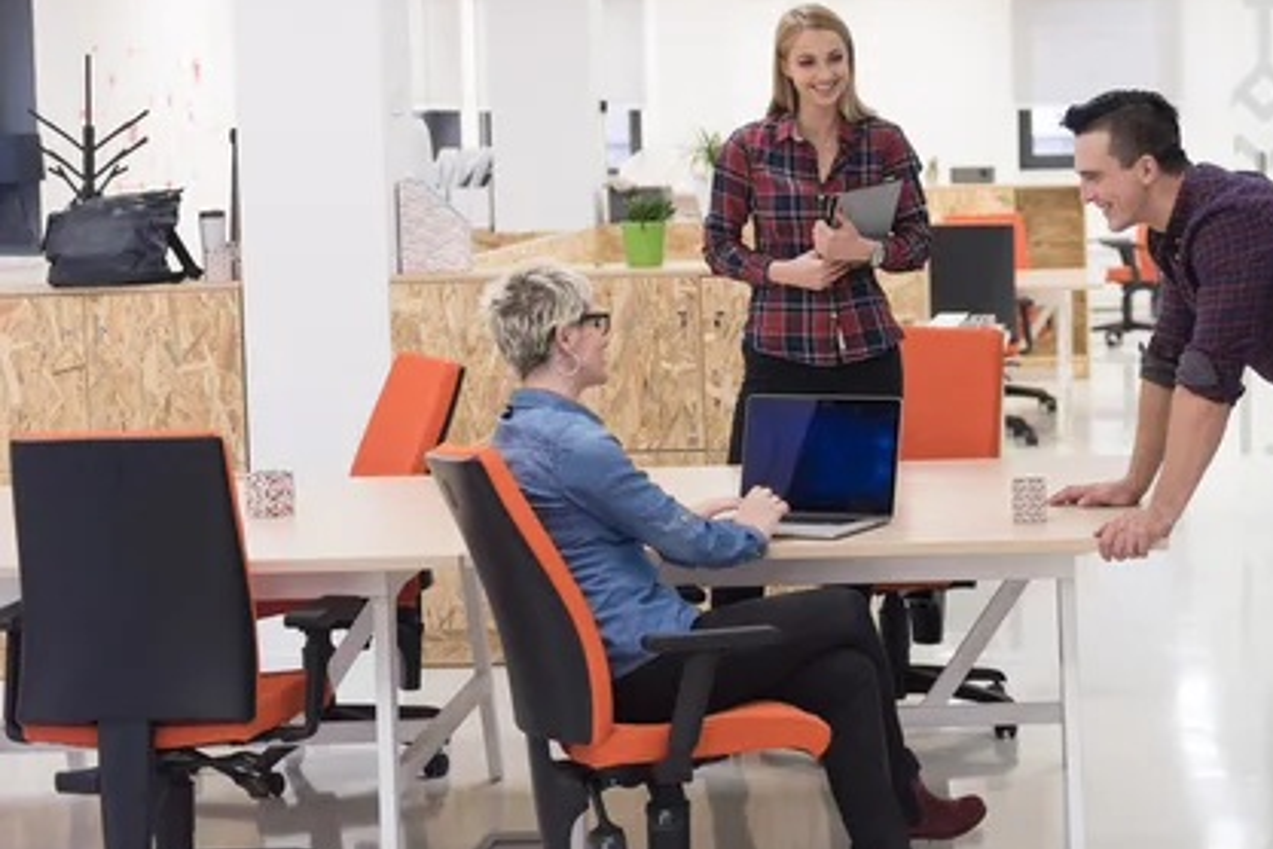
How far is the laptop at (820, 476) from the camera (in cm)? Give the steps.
Opposite edges: (741, 466), (898, 466)
Real span: about 29.9 cm
Apparent span = 898 - 741 = 157 px
Focal length: about 2430 px
Distance from the camera = focal length * real span / apparent span = 2430 * 29.9 / 157 = 462.8 cm
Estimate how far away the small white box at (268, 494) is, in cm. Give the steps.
Opposite edges: (242, 492), (295, 492)
Real span: about 10.8 cm
Apparent span = 295 - 242 = 53 px
Distance from the camera = focal length * real span / apparent span = 2430 * 10.8 / 53 = 495.2 cm
